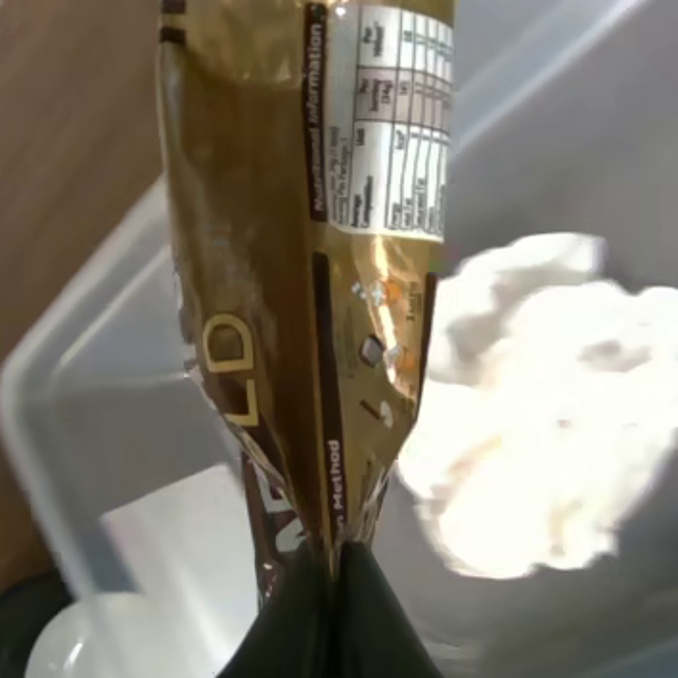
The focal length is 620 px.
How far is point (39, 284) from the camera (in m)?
0.33
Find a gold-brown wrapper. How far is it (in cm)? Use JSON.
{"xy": [305, 290], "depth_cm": 7.8}
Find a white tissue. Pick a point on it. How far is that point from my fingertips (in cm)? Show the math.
Where the fingertips would meet: at (330, 571), depth ≈ 9.5 cm
White tissue: at (573, 361), depth ≈ 19.4 cm
Ahead = object depth - fingertip depth = 19.4 - 9.5 = 9.9 cm
Right of the fingertips ≈ 7.6 cm
Down from the fingertips ≈ -2.9 cm
Straight-line distance = sqrt(ahead^2 + right^2 + down^2) = sqrt(9.9^2 + 7.6^2 + (-2.9)^2) = 12.8 cm
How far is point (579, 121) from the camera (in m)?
0.21
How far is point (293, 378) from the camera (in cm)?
7.9
